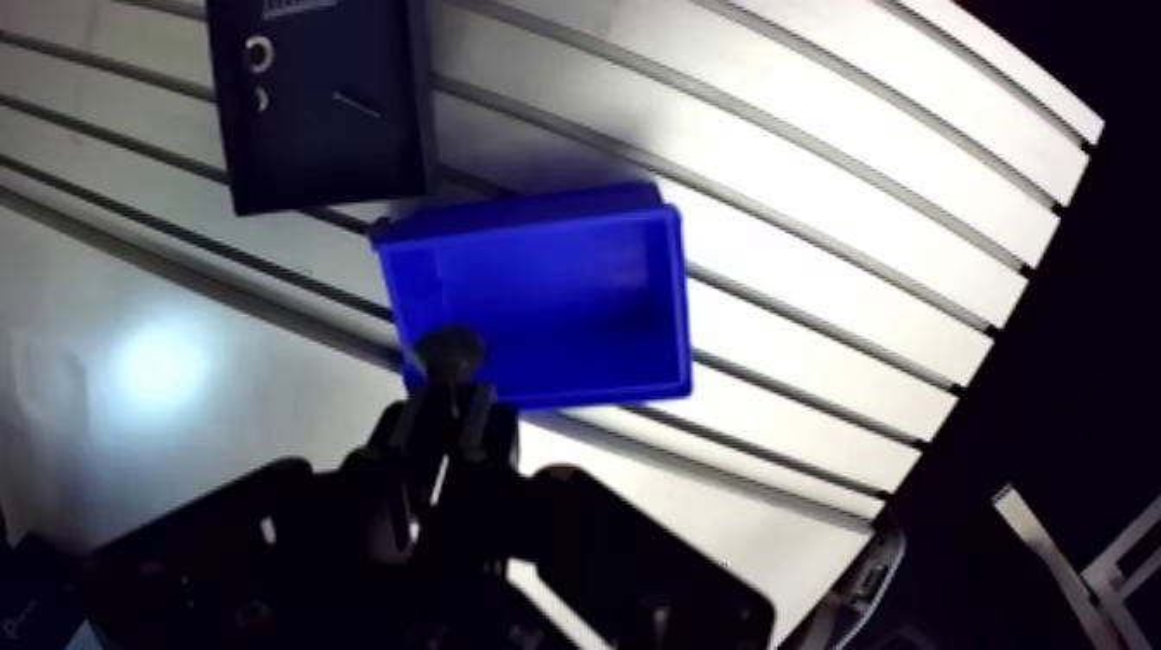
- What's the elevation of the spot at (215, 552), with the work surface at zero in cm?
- around 29.6 cm
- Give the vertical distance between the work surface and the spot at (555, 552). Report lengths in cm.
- around 27.9 cm
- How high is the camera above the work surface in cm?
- around 37.5 cm
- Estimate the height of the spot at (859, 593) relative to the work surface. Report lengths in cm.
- around 1.6 cm
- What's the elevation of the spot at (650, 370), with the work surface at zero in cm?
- around 5.2 cm
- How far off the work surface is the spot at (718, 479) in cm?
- around 0.0 cm
